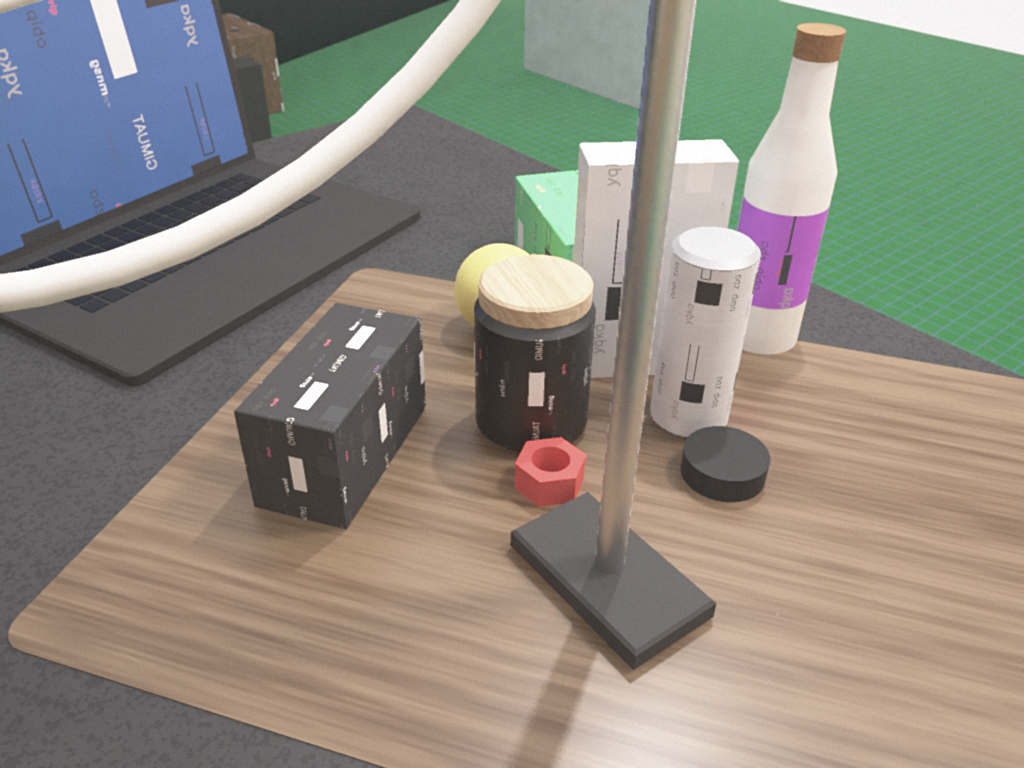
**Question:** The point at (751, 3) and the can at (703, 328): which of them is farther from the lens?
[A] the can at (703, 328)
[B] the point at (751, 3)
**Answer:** [B] the point at (751, 3)

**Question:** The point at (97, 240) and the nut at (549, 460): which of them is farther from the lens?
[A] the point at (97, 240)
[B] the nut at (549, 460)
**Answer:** [A] the point at (97, 240)

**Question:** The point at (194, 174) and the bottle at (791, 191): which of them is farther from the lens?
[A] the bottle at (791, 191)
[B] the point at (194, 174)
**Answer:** [B] the point at (194, 174)

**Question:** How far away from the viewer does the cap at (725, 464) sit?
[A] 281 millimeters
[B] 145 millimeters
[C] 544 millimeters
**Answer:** [C] 544 millimeters

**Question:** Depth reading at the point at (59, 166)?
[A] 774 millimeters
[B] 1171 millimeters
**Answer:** [A] 774 millimeters

